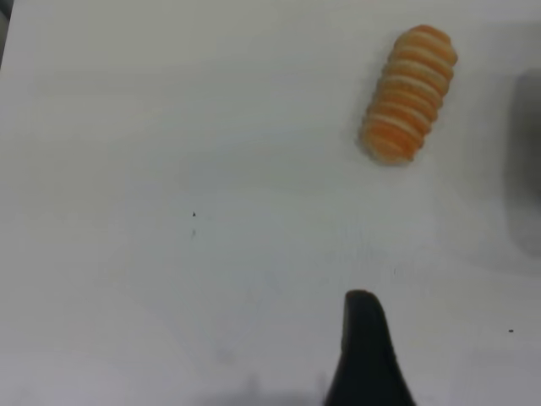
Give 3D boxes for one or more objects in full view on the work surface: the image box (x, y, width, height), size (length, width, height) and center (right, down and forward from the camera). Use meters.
1. orange ridged croissant: [359, 25, 98, 139], [0.142, 0.061, 0.040], [0.133, -0.101, 0.500] m

